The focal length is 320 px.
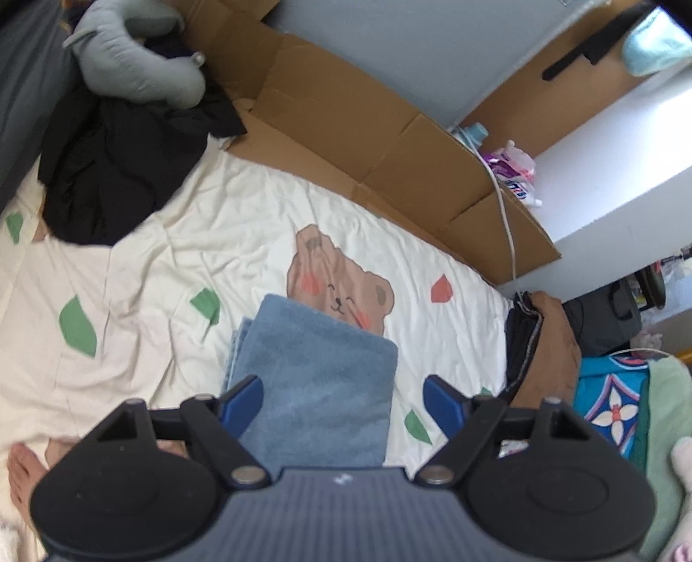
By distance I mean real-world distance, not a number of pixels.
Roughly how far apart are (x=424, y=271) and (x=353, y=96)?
386 millimetres

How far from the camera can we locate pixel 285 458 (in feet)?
1.17

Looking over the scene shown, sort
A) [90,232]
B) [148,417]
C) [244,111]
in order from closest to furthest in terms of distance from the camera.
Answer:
1. [148,417]
2. [90,232]
3. [244,111]

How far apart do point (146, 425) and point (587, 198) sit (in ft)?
2.76

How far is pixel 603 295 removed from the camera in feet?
2.59

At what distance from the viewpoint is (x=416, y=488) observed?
2.17 inches

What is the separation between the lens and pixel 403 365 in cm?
55.1

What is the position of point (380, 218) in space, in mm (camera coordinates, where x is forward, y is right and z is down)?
(648, 81, -186)

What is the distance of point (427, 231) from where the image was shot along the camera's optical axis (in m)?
0.71

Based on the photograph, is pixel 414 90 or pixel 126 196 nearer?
pixel 126 196

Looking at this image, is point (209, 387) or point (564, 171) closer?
point (209, 387)

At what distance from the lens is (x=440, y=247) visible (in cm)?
71.1

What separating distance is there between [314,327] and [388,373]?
5.62 inches

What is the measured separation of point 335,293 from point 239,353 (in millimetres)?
211

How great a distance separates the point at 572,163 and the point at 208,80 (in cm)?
90.7

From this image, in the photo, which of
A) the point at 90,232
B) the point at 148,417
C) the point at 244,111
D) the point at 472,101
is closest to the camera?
the point at 148,417

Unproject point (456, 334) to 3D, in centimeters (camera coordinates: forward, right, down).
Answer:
(63.5, 23.6, 5.5)

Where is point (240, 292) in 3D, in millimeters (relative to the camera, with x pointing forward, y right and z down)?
(456, -149, -23)

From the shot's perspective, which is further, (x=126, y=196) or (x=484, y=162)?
(x=484, y=162)

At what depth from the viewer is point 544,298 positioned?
0.64m

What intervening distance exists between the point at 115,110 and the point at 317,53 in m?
0.38

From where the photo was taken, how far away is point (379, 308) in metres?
0.56

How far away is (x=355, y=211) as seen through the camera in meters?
0.61
